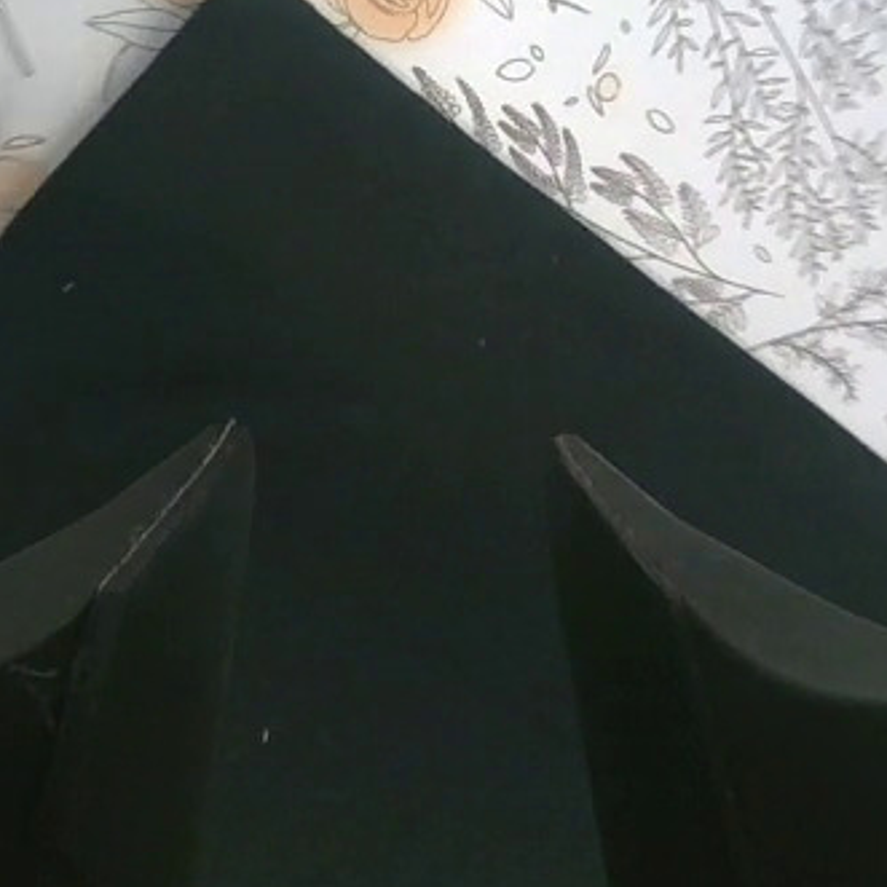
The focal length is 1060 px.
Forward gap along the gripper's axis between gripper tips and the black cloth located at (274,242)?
7.5 centimetres
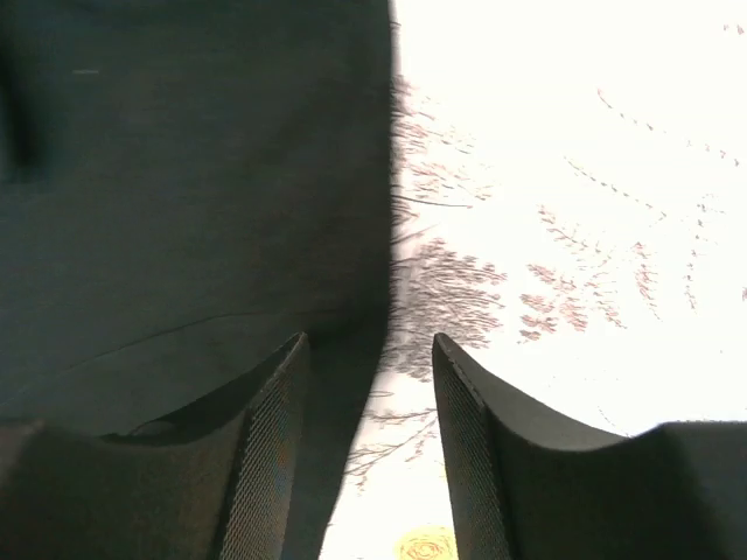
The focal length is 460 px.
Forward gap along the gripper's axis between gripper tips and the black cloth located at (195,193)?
3.4 centimetres
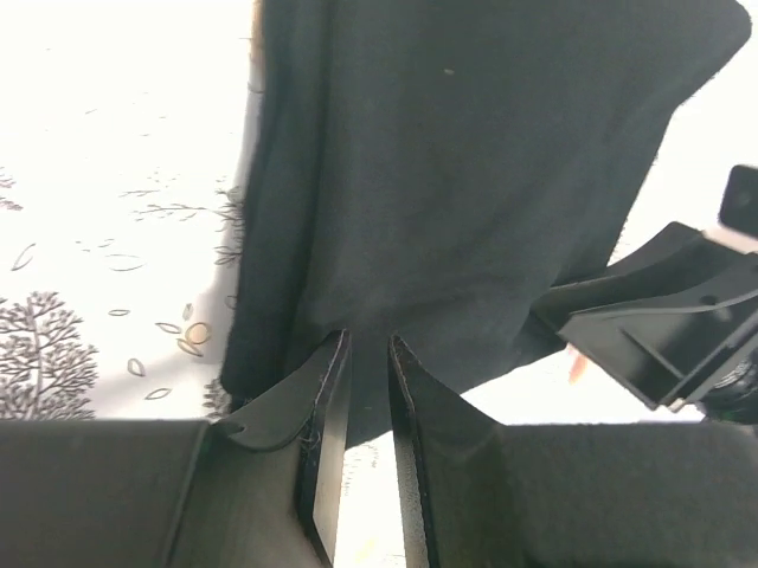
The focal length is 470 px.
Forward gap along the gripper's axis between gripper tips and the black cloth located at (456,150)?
6.8 centimetres
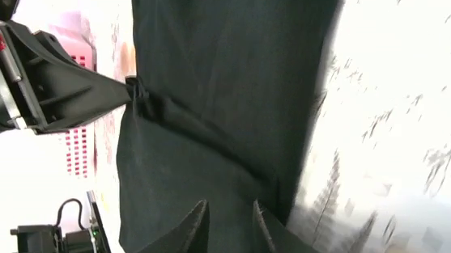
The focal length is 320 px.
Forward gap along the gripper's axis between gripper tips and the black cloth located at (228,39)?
7.6 centimetres
